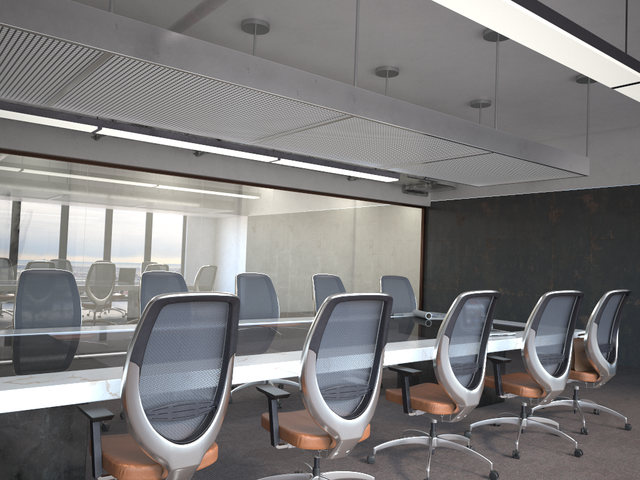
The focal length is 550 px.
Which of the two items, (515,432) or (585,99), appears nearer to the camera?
(515,432)

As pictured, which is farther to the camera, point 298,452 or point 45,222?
point 45,222

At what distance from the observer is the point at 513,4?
2.44m

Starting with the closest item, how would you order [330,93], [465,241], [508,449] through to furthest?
[330,93] → [508,449] → [465,241]

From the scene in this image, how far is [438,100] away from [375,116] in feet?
10.9

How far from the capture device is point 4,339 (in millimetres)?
3461

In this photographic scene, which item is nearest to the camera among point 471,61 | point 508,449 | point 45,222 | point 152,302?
point 152,302

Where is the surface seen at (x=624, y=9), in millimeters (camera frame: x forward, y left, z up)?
(4325, -2373, 1797)

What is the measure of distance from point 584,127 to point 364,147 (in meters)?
4.61

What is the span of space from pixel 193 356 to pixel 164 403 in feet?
0.72

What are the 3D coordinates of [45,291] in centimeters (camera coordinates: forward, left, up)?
(430, 213, -40)

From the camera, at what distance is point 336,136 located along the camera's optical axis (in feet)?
14.7

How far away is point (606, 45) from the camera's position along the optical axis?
2.99 metres

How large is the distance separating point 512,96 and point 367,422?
510 cm

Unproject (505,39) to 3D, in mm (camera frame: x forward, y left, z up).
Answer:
(4870, -1634, 1760)

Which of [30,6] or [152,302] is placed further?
[30,6]

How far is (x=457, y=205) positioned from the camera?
10151 millimetres

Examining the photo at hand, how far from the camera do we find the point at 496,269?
9435 mm

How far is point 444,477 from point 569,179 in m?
6.41

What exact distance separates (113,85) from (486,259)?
761 centimetres

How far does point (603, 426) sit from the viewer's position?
4668mm

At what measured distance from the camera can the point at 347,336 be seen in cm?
276

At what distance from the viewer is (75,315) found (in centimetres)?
438
